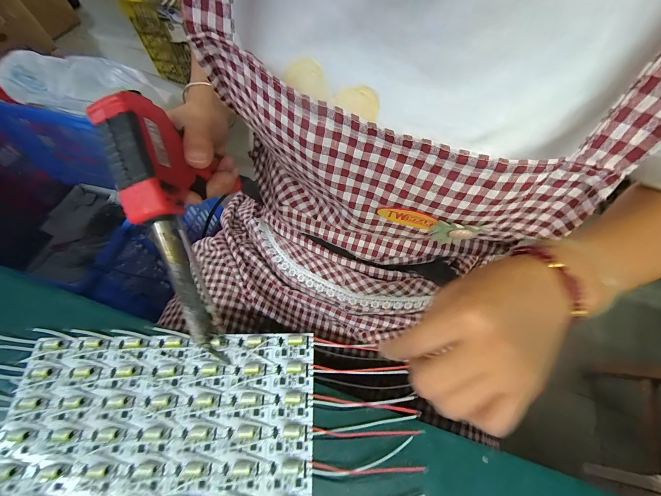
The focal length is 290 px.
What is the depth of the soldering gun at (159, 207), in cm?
21.6
